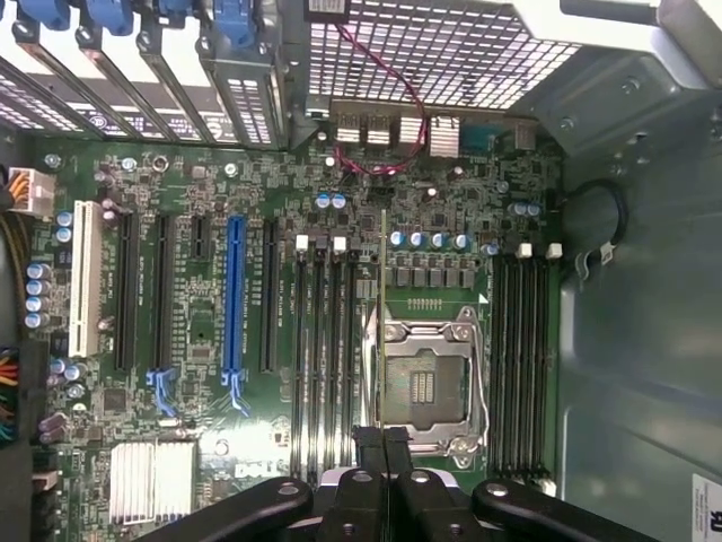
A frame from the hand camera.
(1) How far away does the point at <216, 291> sit from the point where this was shot (cm)? Digits only.
Solution: 26.4
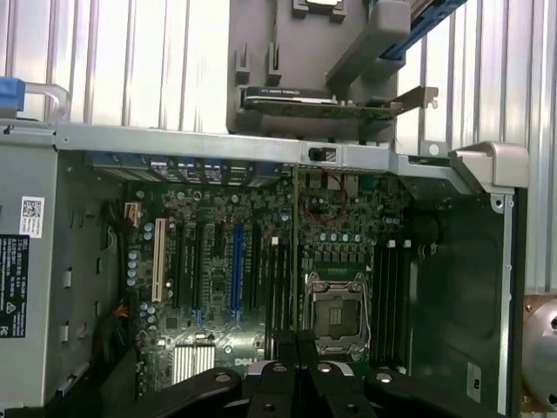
(2) How far away does the point at <274, 320> sit from the point where this was shot (cm)? Digits only.
Solution: 38.3
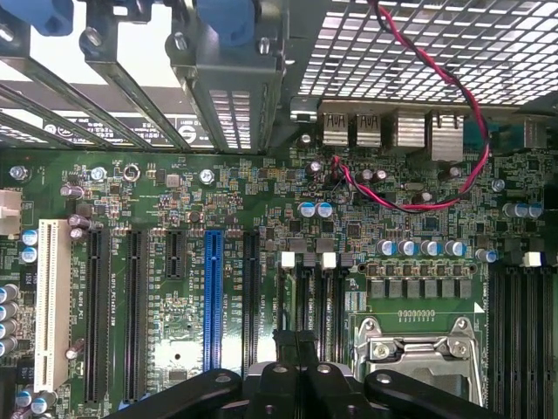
(3) How far away does the point at <53, 183> sit from the point where this was shot (cm)? Digits only.
Solution: 18.6
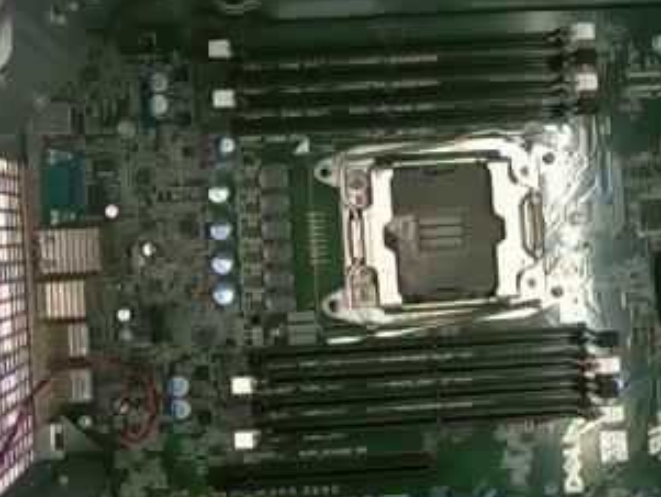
(4) How far away does the point at <431, 355> sit from the point where this was shot (cm)? Digits only.
Solution: 36.4
